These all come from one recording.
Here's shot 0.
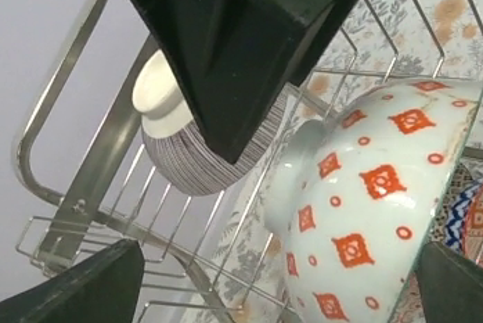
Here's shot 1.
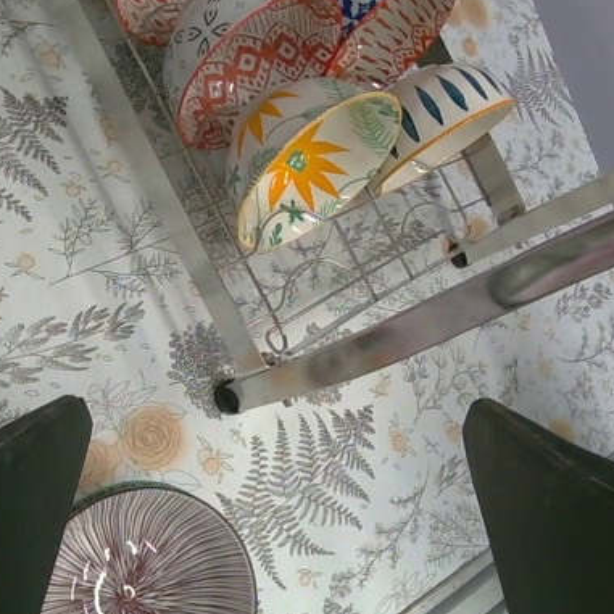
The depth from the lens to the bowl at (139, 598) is 0.33 m.
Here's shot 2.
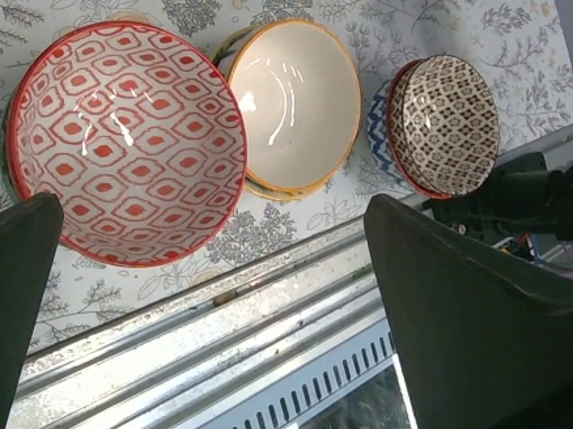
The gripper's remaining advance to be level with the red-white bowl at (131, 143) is 0.10 m.
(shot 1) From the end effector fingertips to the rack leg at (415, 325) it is 0.15 m.
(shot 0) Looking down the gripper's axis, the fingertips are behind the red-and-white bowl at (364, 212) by 0.01 m.
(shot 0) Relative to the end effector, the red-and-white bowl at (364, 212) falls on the right.
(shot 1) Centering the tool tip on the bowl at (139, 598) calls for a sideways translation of 0.08 m left.
